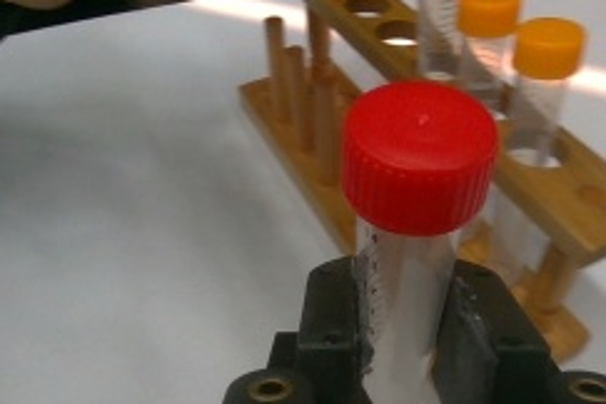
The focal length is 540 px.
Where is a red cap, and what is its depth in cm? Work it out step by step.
Pixel: (417, 128)
Edges: (420, 83), (420, 235)
Apparent size = 235 - 83 = 152 px
Actual size: about 1.8 cm
Depth = focal length * actual size / apparent size = 540 * 1.8 / 152 = 6.4 cm
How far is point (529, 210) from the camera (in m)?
0.178
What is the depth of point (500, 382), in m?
0.073
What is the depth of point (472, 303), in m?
0.083
